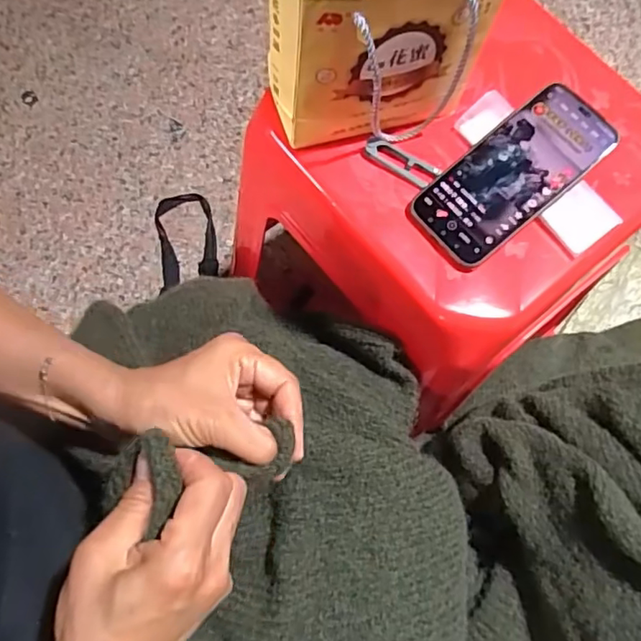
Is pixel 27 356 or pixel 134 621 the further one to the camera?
pixel 27 356

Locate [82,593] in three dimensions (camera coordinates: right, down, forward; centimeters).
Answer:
(-11.4, 13.1, 27.4)

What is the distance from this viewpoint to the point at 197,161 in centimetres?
101.1

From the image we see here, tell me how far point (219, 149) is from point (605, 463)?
790 millimetres

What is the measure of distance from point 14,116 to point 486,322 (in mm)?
939

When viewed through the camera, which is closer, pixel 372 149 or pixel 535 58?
pixel 372 149

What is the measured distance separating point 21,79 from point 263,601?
99.8 cm

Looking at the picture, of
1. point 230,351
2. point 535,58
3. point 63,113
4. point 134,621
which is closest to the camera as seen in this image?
point 134,621

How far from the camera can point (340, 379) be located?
0.476 meters

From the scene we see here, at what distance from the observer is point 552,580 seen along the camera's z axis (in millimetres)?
542

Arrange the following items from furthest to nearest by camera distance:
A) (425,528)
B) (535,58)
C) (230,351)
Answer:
(535,58), (425,528), (230,351)

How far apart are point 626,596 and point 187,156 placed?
89.2 centimetres

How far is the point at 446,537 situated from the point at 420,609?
62 mm

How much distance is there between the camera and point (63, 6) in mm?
1074

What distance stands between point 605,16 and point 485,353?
3.433 ft

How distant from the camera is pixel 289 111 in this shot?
17.73 inches

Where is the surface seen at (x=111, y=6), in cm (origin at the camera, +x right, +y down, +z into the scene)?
(-39.8, -59.8, 109.1)

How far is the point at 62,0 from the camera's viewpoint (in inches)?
42.49

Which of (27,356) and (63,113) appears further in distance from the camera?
(63,113)

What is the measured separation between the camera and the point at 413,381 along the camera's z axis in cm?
50.1

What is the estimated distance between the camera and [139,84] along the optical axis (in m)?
1.044

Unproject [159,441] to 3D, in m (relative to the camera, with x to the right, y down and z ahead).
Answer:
(-0.087, 0.066, 0.311)

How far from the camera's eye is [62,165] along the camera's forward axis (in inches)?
38.80
